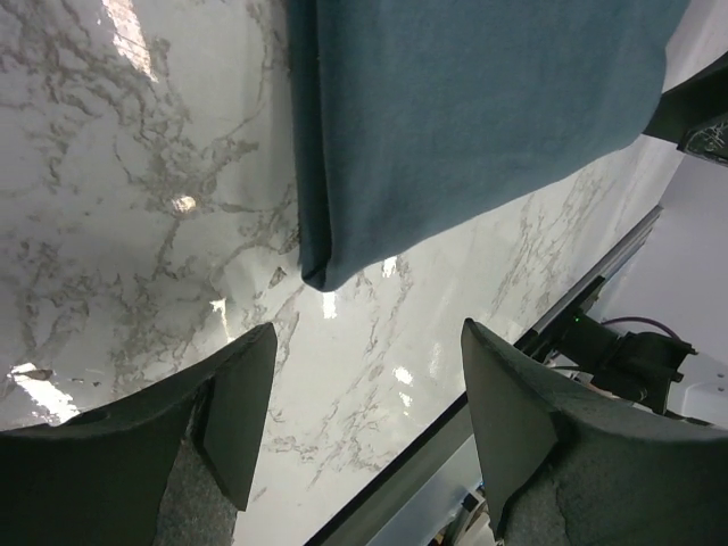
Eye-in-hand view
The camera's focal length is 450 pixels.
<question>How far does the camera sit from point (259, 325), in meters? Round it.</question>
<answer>~0.14 m</answer>
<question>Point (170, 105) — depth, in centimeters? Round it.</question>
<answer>~10 cm</answer>
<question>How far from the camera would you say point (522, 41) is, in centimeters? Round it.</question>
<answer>~15 cm</answer>
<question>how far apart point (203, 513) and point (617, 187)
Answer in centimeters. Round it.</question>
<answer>~47 cm</answer>
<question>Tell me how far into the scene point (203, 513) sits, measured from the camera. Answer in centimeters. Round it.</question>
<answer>~9 cm</answer>
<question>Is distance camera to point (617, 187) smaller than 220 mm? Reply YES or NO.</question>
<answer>NO</answer>
